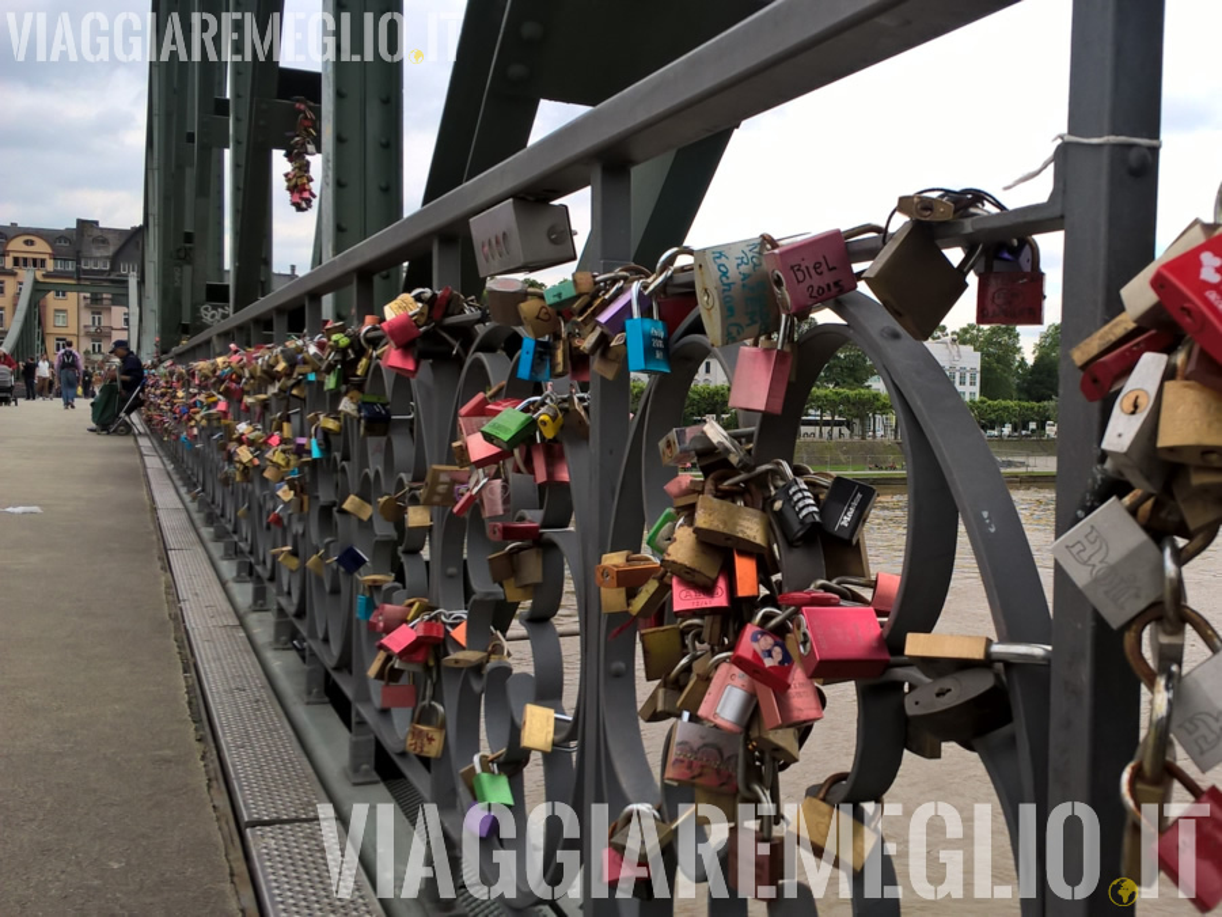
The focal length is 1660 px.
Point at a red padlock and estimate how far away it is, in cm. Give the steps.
Position in the image: (763, 374)
Endpoints: (747, 409), (788, 315)
Size in pixels = sqrt((788 - 747)^2 + (409 - 315)^2) = 103 px
Real size ≈ 5.4 cm
Depth = focal length * real size / size in pixels = 1660 * 5.4 / 103 = 87.0 cm
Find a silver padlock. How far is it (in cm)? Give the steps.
Position in the image: (1138, 427)
Endpoints: (1134, 485), (1143, 353)
Size in pixels = sqrt((1143 - 1134)^2 + (485 - 353)^2) = 132 px
Real size ≈ 5.1 cm
Depth = focal length * real size / size in pixels = 1660 * 5.1 / 132 = 64.1 cm
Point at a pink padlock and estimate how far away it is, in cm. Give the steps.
Position in the image: (808, 271)
Endpoints: (769, 276), (852, 264)
Size in pixels = sqrt((852 - 769)^2 + (276 - 264)^2) = 84 px
Real size ≈ 4.1 cm
Depth = focal length * real size / size in pixels = 1660 * 4.1 / 84 = 81.0 cm
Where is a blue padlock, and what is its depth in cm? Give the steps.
Position in the image: (646, 337)
Endpoints: (637, 281), (652, 374)
Size in pixels = sqrt((652 - 637)^2 + (374 - 281)^2) = 94 px
Real size ≈ 5.6 cm
Depth = focal length * real size / size in pixels = 1660 * 5.6 / 94 = 98.9 cm
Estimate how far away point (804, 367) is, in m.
0.880
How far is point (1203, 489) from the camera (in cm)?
63.3
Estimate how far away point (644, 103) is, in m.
1.011
